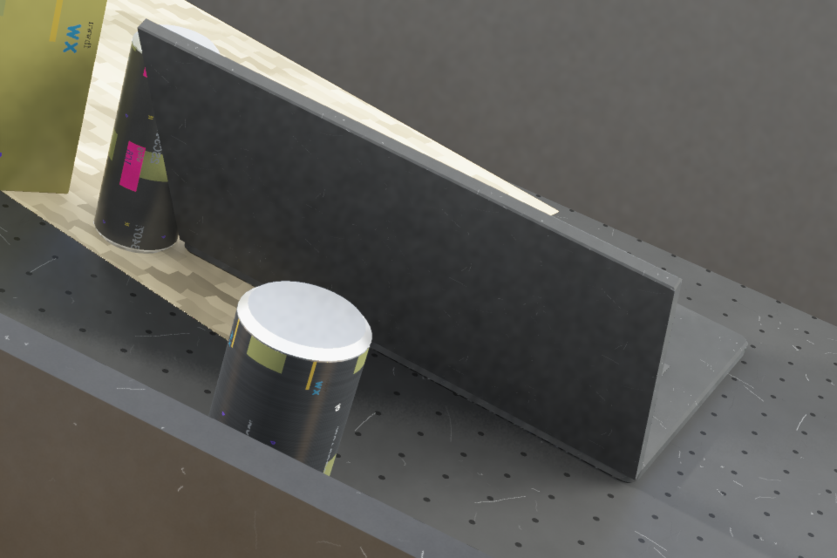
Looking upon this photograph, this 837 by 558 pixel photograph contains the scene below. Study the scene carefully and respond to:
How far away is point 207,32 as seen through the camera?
142.5 cm

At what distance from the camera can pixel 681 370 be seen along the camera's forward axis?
1.14 metres

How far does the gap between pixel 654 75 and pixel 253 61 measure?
1.338 feet

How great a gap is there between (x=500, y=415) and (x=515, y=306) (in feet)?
0.39

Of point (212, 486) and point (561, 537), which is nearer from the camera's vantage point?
point (212, 486)

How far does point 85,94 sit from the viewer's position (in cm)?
110.4

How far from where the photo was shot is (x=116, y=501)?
2.155ft

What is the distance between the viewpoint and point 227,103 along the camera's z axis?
958 mm

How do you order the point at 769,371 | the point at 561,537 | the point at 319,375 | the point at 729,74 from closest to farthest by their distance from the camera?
1. the point at 319,375
2. the point at 561,537
3. the point at 769,371
4. the point at 729,74

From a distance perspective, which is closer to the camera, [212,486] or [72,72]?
[212,486]

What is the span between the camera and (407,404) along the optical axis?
40.83 inches

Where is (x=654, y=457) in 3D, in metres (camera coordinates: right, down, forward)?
(0.138, 0.105, 1.046)

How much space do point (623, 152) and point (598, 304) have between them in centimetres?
77.3

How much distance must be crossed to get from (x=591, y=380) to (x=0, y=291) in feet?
1.12

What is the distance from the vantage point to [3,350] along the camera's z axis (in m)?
0.65

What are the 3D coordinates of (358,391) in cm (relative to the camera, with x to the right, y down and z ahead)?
(-3.5, 6.5, 103.4)

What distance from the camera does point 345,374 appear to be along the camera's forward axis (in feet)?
2.76

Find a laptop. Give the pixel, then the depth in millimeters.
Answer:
(432, 261), 962 millimeters
